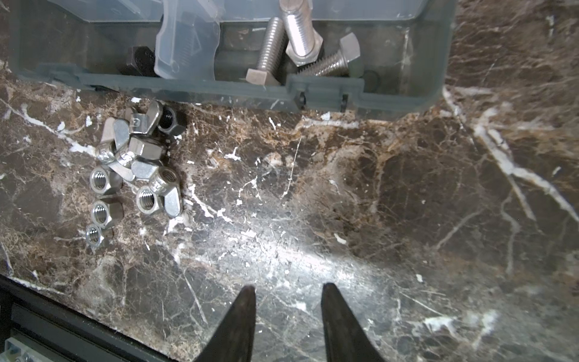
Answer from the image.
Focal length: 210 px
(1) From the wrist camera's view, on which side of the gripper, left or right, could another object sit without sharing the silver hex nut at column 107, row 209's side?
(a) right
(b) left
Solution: (a) right
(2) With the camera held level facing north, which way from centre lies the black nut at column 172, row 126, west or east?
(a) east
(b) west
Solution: (b) west
